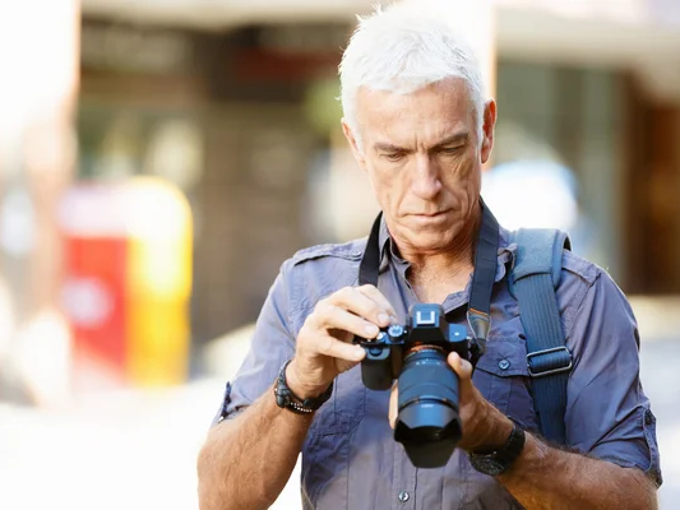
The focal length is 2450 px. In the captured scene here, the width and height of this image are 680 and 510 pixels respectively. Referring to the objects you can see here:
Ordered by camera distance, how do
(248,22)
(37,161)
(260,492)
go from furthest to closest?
1. (248,22)
2. (37,161)
3. (260,492)

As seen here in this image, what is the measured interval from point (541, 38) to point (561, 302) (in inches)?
979

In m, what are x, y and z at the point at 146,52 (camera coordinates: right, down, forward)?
(-2.36, -2.46, 29.85)

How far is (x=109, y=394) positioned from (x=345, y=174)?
1330cm

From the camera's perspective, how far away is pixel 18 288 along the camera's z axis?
18.2m

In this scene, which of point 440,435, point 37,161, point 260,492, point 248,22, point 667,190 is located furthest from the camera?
point 667,190

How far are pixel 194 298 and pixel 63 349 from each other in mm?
13714

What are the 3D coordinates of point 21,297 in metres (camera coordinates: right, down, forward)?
(-2.36, 0.32, 18.17)

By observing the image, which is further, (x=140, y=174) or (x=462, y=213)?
(x=140, y=174)

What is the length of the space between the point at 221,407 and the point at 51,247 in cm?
1339

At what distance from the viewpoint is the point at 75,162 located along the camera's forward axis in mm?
30196

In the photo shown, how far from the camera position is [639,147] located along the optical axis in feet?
136

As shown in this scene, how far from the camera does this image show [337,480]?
4.90 metres

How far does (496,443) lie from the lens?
435cm

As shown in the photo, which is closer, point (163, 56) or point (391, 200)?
point (391, 200)

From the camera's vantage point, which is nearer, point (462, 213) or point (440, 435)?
point (440, 435)

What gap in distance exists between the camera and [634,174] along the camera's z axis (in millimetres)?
40668

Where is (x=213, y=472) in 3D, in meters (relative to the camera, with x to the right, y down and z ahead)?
(-0.26, 0.45, 5.09)

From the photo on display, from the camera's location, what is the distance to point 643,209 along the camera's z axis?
4306cm

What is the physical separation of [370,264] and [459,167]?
0.37 metres

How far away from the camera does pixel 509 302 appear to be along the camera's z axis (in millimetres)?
4905

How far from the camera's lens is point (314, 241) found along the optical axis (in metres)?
32.9

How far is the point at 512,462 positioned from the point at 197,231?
27.7 m
